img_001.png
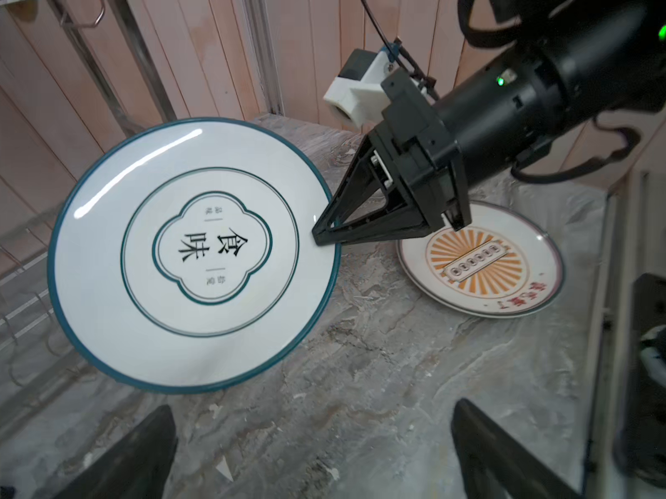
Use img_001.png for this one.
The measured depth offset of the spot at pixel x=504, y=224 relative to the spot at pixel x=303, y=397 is one hundred twenty-three millimetres.
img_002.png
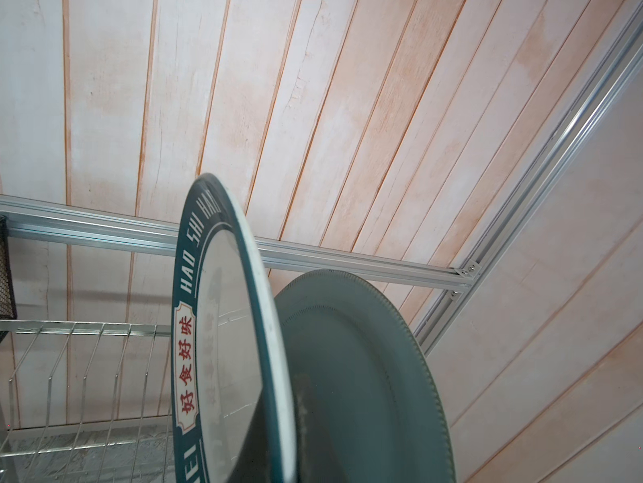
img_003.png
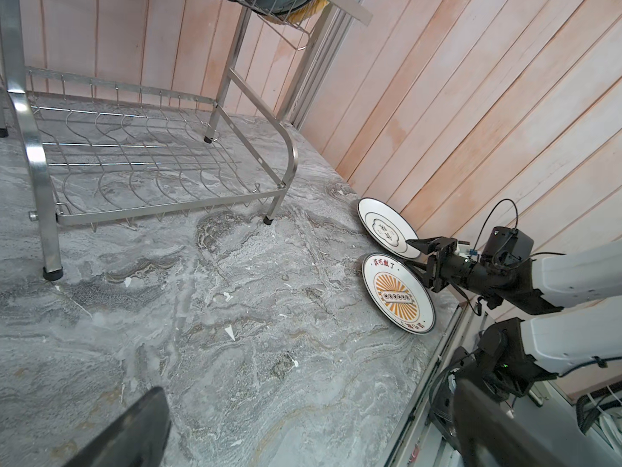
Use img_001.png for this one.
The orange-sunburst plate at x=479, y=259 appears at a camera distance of three hundred fifty-eight millimetres.
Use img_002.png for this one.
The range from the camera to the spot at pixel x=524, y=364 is five hundred forty-seven millimetres.
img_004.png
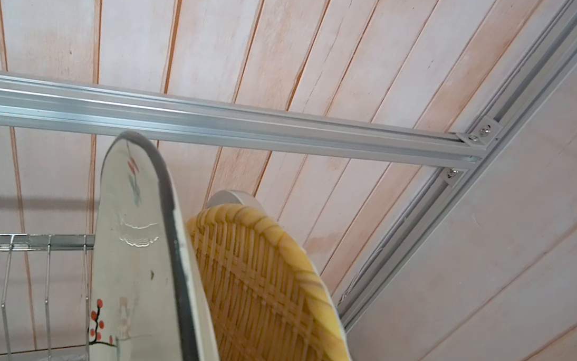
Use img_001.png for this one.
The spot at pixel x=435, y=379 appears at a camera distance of two hundred seventy-two millimetres.
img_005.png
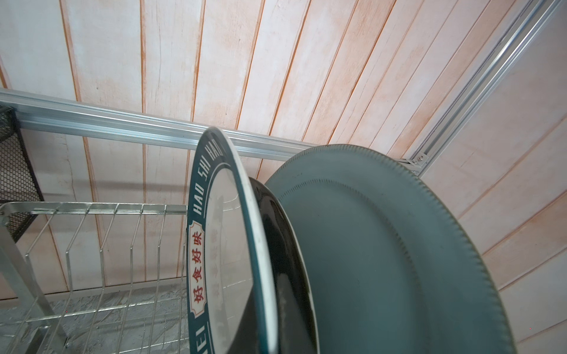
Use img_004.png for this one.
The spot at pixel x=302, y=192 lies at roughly five hundred ten millimetres from the camera.
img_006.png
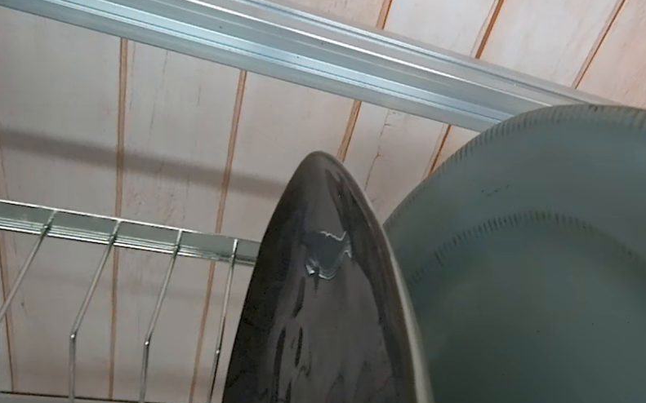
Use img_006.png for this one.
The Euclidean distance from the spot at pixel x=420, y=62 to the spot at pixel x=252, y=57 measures ninety-one millimetres.
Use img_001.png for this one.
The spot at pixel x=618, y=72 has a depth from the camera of one hundred forty-eight millimetres.
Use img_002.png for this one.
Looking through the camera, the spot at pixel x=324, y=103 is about three hundred sixty millimetres away.
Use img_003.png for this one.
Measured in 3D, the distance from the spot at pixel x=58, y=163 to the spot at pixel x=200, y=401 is three hundred fifty-five millimetres.
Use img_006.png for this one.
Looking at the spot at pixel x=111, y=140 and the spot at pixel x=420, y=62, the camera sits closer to the spot at pixel x=420, y=62.
